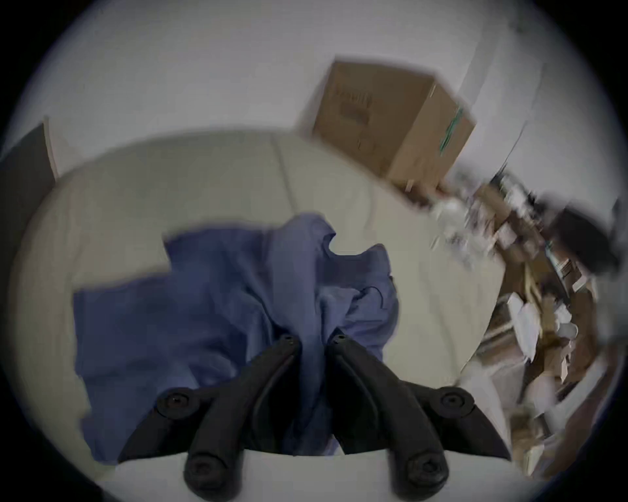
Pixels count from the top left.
Compare the depth of the spot at pixel (197, 217) and the spot at pixel (425, 142). Which is farther?
When the spot at pixel (197, 217) and the spot at pixel (425, 142) are compared by camera distance, the farther is the spot at pixel (425, 142).
Verify: the spot at pixel (210, 189) has smaller depth from the camera than the spot at pixel (428, 379). (Y/N)
N
From the spot at pixel (263, 200), how far is the spot at pixel (428, 379)? (Unit: millimeters)
The distance separating the spot at pixel (263, 200) and the spot at pixel (428, 379) is roughly 398 mm.
